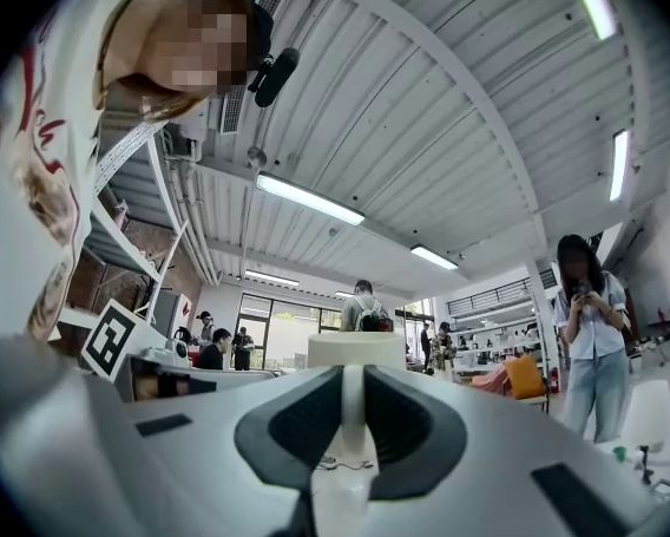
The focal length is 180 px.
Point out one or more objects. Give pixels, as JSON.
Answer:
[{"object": "cup", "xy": [355, 351]}]

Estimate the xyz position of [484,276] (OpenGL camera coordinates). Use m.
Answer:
(3.642, -0.162, -3.531)

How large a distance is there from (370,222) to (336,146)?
1.181 metres

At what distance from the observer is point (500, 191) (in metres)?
1.718

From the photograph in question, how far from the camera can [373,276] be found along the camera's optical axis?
440.2 centimetres

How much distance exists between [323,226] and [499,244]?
3.408 metres

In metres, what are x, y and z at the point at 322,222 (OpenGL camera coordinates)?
(-0.196, 0.717, -2.746)

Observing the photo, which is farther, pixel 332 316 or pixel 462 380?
pixel 332 316

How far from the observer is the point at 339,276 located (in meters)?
4.373

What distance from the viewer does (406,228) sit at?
267.5 centimetres

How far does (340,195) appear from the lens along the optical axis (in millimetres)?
2232

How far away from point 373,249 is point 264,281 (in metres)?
3.560

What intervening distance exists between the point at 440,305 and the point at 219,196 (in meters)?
7.589

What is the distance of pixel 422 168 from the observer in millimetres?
1732

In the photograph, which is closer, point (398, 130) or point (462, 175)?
point (398, 130)

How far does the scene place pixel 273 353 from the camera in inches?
197.41

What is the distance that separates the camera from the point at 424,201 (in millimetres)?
2151

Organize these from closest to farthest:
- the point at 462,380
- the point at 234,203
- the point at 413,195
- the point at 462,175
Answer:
the point at 462,175 < the point at 413,195 < the point at 234,203 < the point at 462,380
